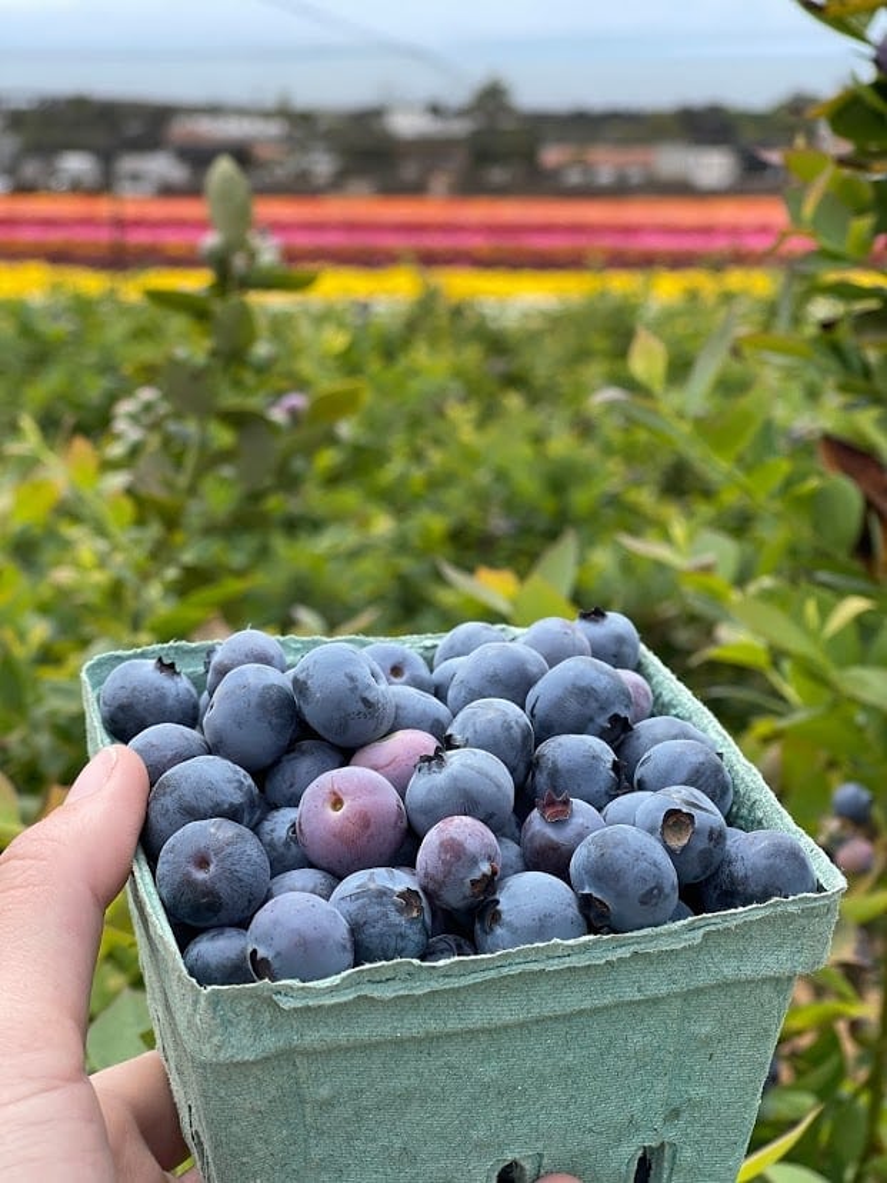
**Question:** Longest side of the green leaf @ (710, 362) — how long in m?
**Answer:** 0.045 metres.

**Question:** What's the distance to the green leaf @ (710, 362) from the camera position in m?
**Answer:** 0.792 metres.

